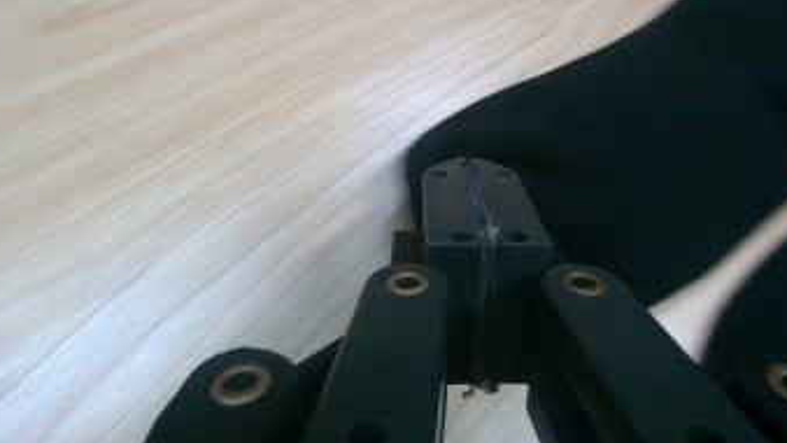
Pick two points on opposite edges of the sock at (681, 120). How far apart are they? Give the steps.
True span ≈ 8.0 cm
Opposite edges: (624, 37), (753, 226)
Span in the image = sqrt((753 - 624)^2 + (226 - 37)^2) = 229 px
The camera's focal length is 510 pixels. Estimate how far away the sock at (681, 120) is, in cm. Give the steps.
Depth = focal length * true span / span in the image = 510 * 8.0 / 229 = 17.8 cm
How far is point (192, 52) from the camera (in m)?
0.164
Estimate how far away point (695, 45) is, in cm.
19.2
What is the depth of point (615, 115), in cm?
17.0
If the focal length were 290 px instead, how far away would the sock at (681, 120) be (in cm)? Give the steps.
Depth = focal length * true span / span in the image = 290 * 8.0 / 229 = 10.1 cm
